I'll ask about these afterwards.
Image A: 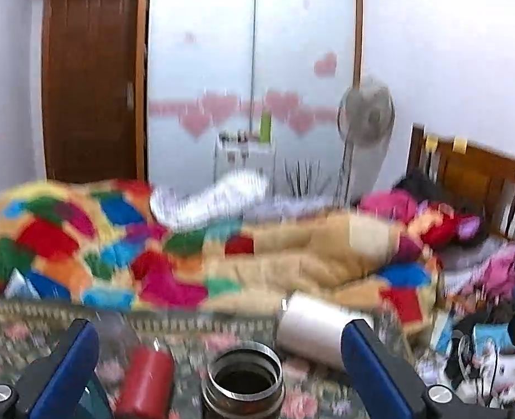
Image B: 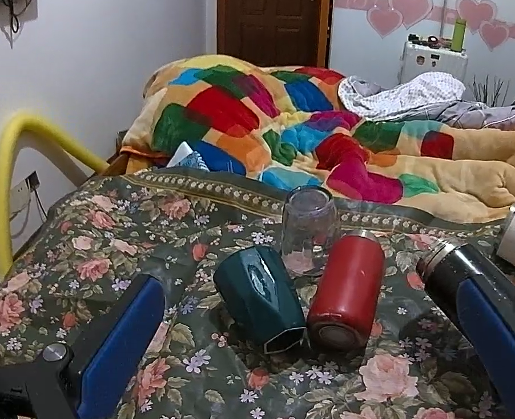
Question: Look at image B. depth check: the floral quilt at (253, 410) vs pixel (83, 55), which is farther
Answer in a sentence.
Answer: Between the floral quilt at (253, 410) and pixel (83, 55), the more distant from the lens is pixel (83, 55).

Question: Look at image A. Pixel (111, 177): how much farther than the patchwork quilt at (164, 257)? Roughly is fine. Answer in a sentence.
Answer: With the patchwork quilt at (164, 257) set to zero depth, pixel (111, 177) sits at 1.9 m.

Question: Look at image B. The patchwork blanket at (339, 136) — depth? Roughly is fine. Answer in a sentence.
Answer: Relative to the camera, the patchwork blanket at (339, 136) sits at a depth of 0.8 m.

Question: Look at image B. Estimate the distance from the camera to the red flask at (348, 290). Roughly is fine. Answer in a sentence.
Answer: As far as I can tell, the red flask at (348, 290) is 0.3 m from the camera.

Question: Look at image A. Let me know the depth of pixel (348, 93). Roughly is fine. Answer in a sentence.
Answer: Seen from the camera, pixel (348, 93) lies at a depth of 1.9 m.

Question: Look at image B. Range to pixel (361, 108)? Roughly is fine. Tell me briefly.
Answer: The distance between the lens and pixel (361, 108) is 1.0 m.

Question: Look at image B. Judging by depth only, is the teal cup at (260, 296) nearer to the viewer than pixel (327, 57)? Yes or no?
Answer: yes

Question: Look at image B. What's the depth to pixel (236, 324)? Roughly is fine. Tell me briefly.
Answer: The camera is separated from pixel (236, 324) by 0.3 m.

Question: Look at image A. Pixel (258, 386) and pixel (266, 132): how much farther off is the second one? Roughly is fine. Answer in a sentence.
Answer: Measured from the camera, pixel (266, 132) sits behind pixel (258, 386) by 1.9 m.

